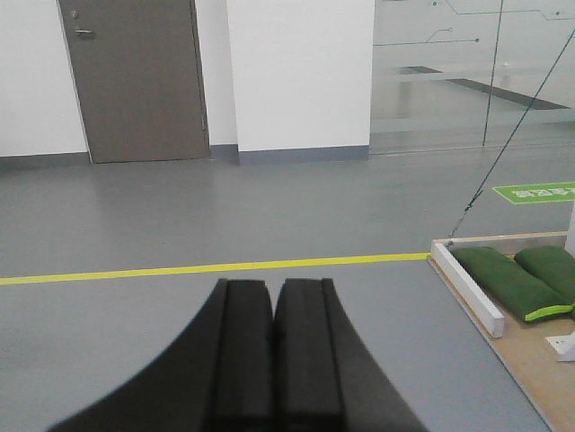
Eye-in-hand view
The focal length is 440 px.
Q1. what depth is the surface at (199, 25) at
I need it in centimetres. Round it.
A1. 304 cm

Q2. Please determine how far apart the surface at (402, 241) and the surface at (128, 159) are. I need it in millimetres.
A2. 2222 mm

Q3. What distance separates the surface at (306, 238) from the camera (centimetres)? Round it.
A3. 208 cm

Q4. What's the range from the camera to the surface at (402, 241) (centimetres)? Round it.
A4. 201 cm

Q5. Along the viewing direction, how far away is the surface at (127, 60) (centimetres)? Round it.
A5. 311 cm

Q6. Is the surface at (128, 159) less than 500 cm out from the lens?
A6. yes

